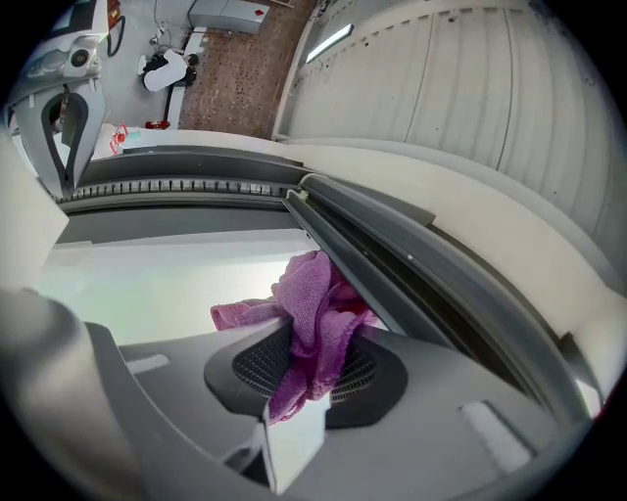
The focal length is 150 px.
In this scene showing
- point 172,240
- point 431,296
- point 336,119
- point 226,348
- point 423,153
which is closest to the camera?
point 226,348

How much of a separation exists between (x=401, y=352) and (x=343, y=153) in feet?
4.549

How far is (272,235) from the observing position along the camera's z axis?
0.734 ft

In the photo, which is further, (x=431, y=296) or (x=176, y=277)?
(x=176, y=277)

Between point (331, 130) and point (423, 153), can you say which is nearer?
point (423, 153)

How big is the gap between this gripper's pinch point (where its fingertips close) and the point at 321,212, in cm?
11.3

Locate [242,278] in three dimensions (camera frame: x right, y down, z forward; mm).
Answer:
(-75, 38, 155)

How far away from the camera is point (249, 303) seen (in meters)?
0.106

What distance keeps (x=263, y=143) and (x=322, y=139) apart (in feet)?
3.784

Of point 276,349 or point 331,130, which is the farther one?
point 331,130

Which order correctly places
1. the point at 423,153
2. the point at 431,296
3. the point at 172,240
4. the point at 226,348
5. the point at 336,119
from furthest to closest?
the point at 336,119
the point at 423,153
the point at 172,240
the point at 431,296
the point at 226,348

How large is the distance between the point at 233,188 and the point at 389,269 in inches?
7.79

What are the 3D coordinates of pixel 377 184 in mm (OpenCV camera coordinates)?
(439, -389, 869)

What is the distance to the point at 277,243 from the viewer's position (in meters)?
0.225

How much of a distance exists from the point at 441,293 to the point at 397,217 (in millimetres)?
70

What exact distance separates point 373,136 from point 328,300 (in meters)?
1.555

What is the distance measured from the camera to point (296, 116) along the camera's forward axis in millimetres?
2377

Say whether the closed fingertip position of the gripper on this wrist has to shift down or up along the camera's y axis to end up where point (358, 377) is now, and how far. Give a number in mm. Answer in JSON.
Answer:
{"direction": "down", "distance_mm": 20}

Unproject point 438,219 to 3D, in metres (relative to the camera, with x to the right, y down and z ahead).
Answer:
(0.610, -0.119, 0.568)

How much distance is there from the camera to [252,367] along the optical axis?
0.192 ft

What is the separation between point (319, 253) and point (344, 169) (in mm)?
1228

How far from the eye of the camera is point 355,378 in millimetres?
65

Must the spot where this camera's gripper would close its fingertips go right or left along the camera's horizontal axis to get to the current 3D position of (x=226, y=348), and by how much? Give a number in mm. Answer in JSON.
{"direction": "left", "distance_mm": 30}

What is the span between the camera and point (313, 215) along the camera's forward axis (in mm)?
155

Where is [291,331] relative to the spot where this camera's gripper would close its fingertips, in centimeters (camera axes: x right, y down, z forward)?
(-0.5, 0.5, -1.7)

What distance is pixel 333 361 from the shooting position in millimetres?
74

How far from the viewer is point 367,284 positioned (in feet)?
0.329
